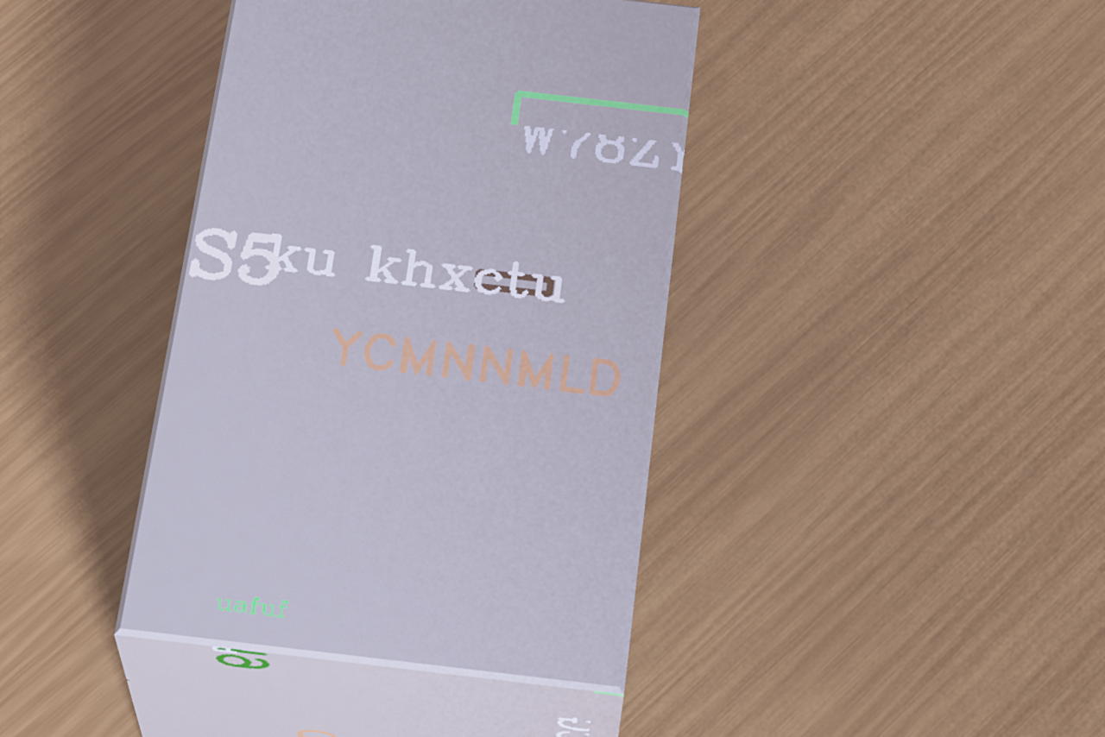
What's the camera's distance to the surface at (551,464)? Answer: I'd say 47.6cm.
What's the camera's distance to the surface at (356,669)? Answer: I'd say 46.5cm.
What's the camera's distance to the surface at (281,734)? Answer: I'd say 49.6cm.
What's the camera's distance to the surface at (684,215)? Answer: I'd say 56.8cm.
What's the camera's distance to the surface at (699,37)? Answer: I'd say 58.4cm.
What's the camera's distance to the surface at (366,15)? Answer: I'd say 50.9cm.
What's the camera's distance to the surface at (330,620)? Answer: That's 46.5cm.
Estimate the real-world distance between the surface at (356,669) and the surface at (551,464). Answer: About 4.2cm, straight-line.
